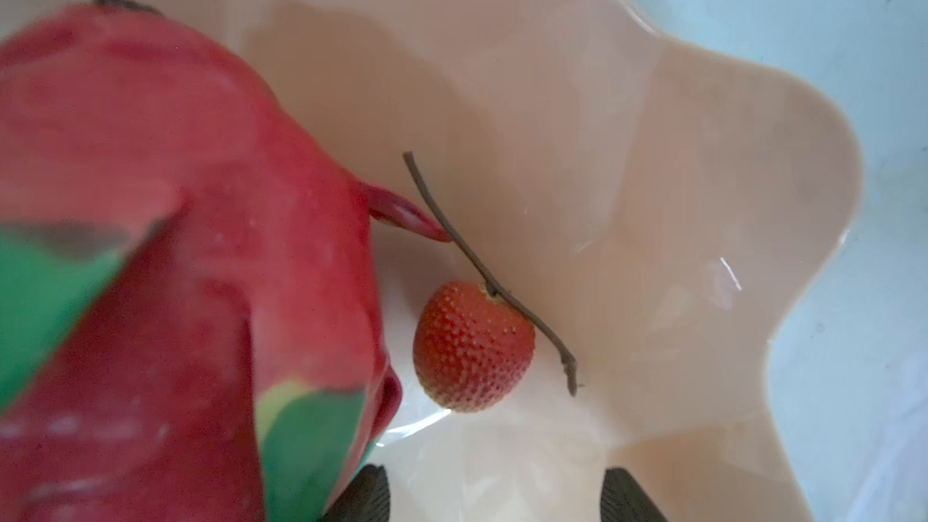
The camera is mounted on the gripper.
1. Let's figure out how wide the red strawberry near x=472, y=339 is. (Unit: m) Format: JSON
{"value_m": 0.036}
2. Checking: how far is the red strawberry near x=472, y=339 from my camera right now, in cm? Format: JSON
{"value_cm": 11.2}
